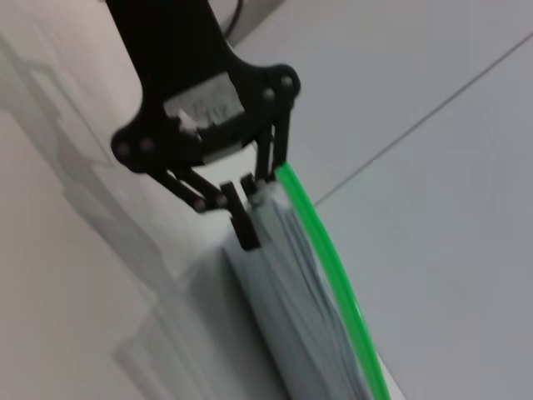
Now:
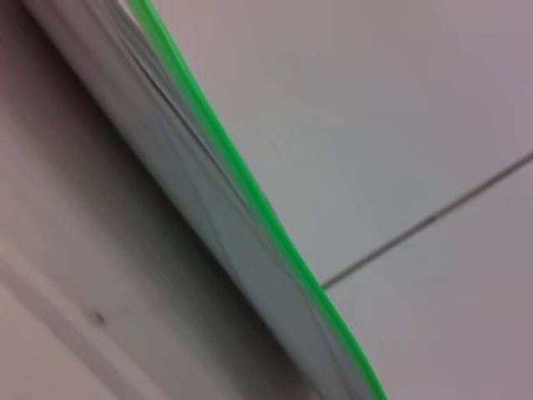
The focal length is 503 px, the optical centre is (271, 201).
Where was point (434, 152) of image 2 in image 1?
out of view
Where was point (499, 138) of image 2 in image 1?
out of view
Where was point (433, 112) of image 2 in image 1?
out of view
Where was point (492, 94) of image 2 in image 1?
out of view
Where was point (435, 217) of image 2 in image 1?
out of view
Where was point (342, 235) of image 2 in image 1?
out of view
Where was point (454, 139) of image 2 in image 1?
out of view
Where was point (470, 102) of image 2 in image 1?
out of view
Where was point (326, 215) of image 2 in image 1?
out of view
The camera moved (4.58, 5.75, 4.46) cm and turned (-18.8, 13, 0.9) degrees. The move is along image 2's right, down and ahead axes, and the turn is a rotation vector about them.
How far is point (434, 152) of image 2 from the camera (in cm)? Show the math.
In image 1: out of view, so can't triangulate
Estimated depth: about 41.4 cm
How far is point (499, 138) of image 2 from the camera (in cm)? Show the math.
In image 1: out of view, so can't triangulate
Estimated depth: about 40.2 cm
